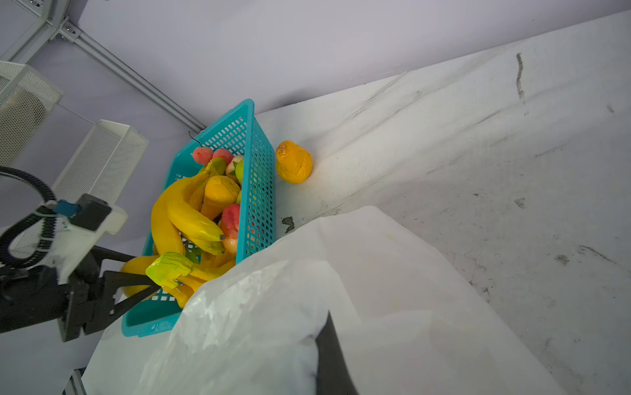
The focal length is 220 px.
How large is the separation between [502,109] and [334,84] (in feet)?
0.99

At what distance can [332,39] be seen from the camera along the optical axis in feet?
1.28

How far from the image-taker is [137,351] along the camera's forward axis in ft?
1.53

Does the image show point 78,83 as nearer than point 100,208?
No

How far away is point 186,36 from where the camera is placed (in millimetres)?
478

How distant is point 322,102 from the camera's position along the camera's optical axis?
46.9 centimetres

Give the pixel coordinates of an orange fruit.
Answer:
(293,166)

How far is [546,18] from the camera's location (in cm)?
28.6

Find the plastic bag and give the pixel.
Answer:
[307, 290]

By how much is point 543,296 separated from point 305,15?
1.487 feet

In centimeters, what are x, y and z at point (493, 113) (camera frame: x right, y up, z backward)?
(22.7, 9.0, -27.5)

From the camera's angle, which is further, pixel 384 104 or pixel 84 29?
pixel 84 29

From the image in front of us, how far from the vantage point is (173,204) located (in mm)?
372

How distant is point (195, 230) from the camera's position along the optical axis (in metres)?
0.33

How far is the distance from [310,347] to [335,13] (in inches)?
16.59

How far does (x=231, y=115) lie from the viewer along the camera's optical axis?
44.4 centimetres

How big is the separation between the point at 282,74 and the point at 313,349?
1.690 feet

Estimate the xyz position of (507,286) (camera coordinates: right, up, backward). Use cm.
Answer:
(18.4, -8.3, -20.7)

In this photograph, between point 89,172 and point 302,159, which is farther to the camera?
point 89,172
